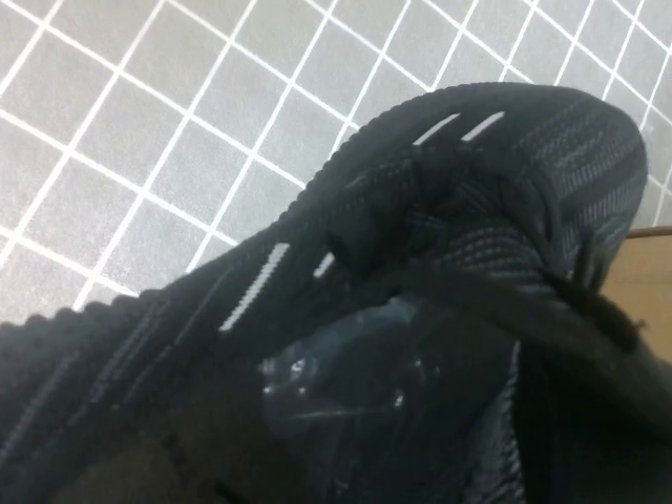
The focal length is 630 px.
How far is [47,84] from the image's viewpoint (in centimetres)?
30.6

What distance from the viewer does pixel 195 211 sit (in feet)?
1.09

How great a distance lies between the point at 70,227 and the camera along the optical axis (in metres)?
0.31

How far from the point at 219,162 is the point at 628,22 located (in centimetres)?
32.9

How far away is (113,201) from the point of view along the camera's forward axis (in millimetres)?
315

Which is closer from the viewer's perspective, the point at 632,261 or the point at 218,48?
the point at 218,48

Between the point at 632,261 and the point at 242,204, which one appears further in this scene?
the point at 632,261

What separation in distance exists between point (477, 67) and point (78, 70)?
0.790 ft

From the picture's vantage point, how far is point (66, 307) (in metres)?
0.30

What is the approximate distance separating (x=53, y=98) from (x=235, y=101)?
9.0 centimetres

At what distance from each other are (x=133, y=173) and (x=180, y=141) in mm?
29

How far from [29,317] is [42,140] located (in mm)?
85

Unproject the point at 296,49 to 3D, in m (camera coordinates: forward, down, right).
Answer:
(0.359, -0.118, -0.017)

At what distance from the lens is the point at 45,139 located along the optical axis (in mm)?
304

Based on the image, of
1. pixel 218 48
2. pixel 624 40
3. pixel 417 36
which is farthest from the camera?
pixel 624 40

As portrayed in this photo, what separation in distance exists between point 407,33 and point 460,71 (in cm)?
4.3

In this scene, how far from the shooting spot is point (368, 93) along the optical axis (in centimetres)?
37.6

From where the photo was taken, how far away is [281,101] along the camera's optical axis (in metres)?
0.35

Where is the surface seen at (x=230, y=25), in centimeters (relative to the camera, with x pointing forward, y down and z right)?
(34.4, -12.6, -5.2)

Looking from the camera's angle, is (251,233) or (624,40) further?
(624,40)

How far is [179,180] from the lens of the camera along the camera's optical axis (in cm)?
32.8

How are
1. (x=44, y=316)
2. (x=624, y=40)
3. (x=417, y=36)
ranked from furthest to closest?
1. (x=624, y=40)
2. (x=417, y=36)
3. (x=44, y=316)

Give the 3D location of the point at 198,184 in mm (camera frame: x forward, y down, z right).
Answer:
(332, -39, -67)
